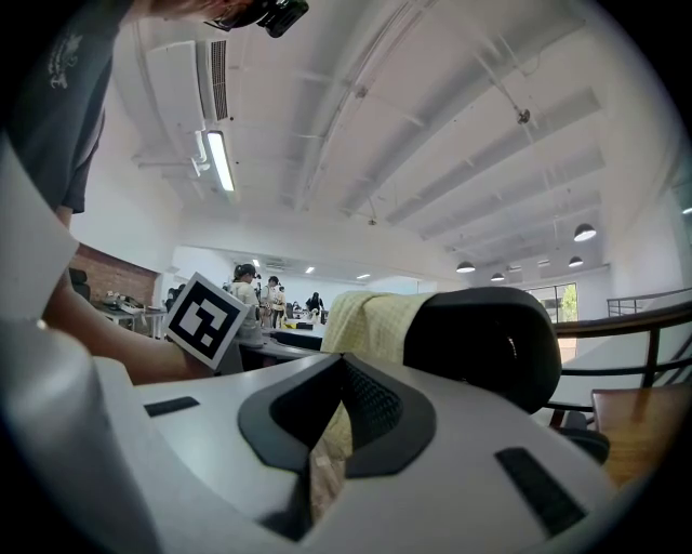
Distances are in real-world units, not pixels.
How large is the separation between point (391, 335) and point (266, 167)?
3.42m

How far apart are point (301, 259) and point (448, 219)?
3.97 meters

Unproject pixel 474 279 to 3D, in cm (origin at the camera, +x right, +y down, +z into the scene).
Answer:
(479.7, 20.1, 522.9)

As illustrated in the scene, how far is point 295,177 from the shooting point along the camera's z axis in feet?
9.25

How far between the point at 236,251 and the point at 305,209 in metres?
1.90

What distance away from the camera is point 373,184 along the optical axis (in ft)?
10.01

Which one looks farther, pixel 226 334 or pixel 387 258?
pixel 387 258

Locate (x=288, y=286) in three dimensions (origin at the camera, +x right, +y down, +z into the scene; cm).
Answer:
(-172.3, 35.0, 465.5)

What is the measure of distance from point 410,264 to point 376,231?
1.46 m

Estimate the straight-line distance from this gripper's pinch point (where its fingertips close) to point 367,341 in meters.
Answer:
0.07

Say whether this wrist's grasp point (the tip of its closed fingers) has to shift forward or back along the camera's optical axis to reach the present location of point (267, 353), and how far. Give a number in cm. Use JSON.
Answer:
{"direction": "forward", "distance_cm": 3.4}

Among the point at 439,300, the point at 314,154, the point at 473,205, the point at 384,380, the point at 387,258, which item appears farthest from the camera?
the point at 387,258

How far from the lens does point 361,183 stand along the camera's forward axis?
10.041 ft

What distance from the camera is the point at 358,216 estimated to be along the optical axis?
415.7 cm

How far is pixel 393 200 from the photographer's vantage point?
3.55 metres

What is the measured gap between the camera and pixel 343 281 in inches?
202.11

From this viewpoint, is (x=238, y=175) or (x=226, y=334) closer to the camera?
(x=226, y=334)

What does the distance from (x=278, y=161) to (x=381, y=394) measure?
331.0 centimetres

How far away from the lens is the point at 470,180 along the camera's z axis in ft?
8.13

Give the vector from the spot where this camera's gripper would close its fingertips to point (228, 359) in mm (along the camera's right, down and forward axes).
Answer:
(-104, 27, 17)

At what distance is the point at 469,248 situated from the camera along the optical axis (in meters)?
4.51

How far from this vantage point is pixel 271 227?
141.25 inches

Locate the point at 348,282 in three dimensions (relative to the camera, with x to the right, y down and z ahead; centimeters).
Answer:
(7.0, 27.5, 520.2)

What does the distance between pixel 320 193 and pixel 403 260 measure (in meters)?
2.96

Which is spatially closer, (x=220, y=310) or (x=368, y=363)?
(x=368, y=363)

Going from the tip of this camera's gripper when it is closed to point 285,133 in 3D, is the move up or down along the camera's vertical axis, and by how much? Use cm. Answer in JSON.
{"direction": "up", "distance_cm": 213.4}

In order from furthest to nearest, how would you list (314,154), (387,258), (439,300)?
(387,258)
(314,154)
(439,300)
